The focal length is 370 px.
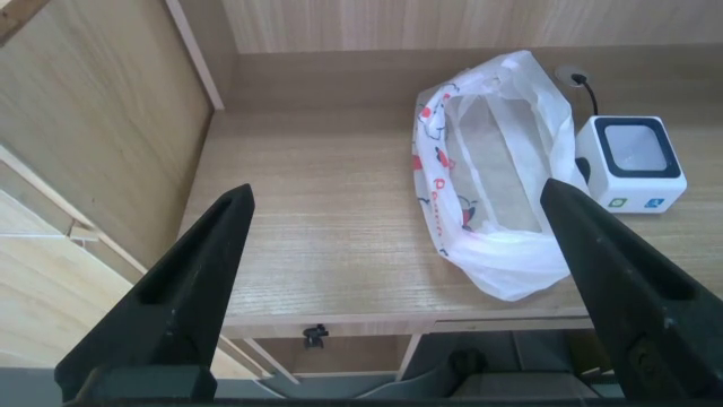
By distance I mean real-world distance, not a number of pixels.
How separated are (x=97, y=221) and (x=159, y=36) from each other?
0.238 meters

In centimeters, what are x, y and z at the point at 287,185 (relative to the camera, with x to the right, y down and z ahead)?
(-9.8, -3.6, 50.7)

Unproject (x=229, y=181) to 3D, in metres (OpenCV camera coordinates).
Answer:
(-0.177, -0.042, 0.511)

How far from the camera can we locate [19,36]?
0.283 m

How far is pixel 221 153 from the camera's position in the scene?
21.22 inches

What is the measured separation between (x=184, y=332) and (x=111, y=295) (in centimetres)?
48.3

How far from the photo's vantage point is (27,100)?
29.0cm

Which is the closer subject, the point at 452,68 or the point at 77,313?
the point at 77,313

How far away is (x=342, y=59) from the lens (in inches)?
25.96

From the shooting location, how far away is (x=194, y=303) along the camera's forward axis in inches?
3.36

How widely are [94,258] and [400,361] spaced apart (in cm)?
66.3

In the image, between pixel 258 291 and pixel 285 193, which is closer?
pixel 258 291

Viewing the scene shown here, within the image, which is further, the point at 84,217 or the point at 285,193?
the point at 285,193

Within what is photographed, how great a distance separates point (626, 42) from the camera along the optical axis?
671 millimetres

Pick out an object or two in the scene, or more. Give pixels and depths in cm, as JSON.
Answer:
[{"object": "bag", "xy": [491, 170], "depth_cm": 51.8}, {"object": "scanner", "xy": [633, 164], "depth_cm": 45.2}]

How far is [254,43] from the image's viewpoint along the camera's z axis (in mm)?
652

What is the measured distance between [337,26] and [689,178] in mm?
571

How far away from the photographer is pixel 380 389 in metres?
1.025
